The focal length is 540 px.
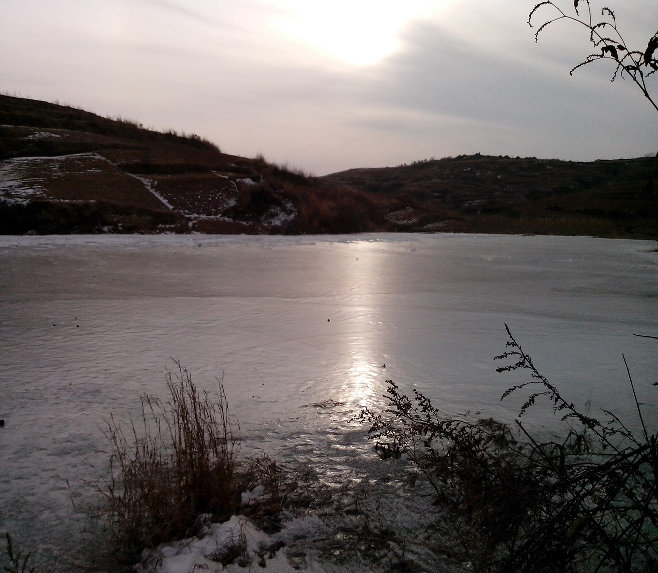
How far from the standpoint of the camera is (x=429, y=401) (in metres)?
2.62

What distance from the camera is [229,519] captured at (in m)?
2.41

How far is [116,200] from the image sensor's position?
15.8 m

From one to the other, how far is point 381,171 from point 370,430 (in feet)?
185

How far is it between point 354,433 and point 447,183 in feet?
139

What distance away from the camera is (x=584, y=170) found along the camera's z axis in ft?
153

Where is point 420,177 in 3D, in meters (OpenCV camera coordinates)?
(8.23, -9.75, 48.34)

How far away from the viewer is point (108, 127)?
2320 cm

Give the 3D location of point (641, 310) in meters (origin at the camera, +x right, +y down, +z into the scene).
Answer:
(3.73, 0.29, 6.44)

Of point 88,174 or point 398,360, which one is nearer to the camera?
point 398,360

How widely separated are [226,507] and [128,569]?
48cm

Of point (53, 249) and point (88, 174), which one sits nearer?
point (53, 249)

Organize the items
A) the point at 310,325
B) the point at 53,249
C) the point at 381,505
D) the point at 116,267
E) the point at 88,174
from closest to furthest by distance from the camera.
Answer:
the point at 381,505, the point at 310,325, the point at 116,267, the point at 53,249, the point at 88,174

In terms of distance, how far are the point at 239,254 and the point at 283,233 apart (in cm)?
680

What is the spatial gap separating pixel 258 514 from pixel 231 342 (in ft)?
8.56

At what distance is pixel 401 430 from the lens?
123 inches

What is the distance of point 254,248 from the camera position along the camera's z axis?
12664 millimetres

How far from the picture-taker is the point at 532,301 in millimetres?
7047

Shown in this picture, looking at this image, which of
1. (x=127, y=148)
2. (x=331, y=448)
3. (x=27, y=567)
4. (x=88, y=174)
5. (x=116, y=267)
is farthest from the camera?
(x=127, y=148)

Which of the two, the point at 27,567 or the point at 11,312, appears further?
the point at 11,312

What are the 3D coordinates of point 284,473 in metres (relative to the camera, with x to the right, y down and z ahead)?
(-0.23, 0.96, 2.77)

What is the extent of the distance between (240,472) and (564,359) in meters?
3.06

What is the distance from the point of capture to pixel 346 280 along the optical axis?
8.38 metres
